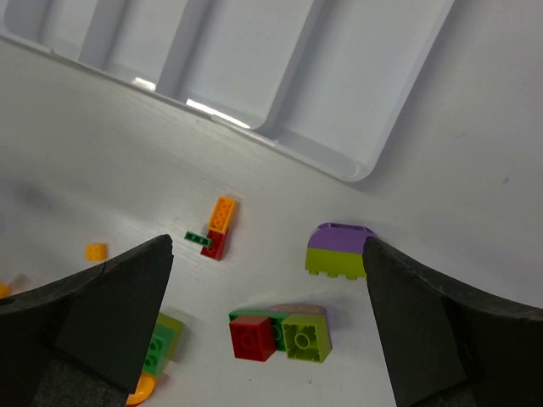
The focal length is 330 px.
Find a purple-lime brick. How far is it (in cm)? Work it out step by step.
Pixel: (339, 246)
Edge pixels: (336, 276), (343, 224)
Size in the image = √((343 − 336)² + (276 − 224)²) = 52 px
Physical size ≈ 4.4 cm
Distance from the camera = focal length × physical size ÷ size in the image = 330 × 4.4 ÷ 52 = 27.9 cm
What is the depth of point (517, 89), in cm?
27.7
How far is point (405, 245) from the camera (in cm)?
29.7
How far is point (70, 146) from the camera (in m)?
0.342
